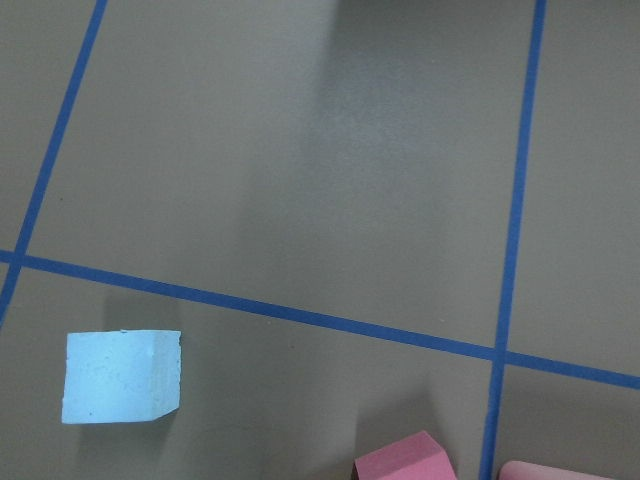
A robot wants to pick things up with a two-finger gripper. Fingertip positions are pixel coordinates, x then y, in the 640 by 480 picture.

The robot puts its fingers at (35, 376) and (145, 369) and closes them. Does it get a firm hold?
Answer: No

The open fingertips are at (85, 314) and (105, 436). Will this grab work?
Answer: Yes

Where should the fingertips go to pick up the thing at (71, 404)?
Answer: [[116, 425], [153, 316]]

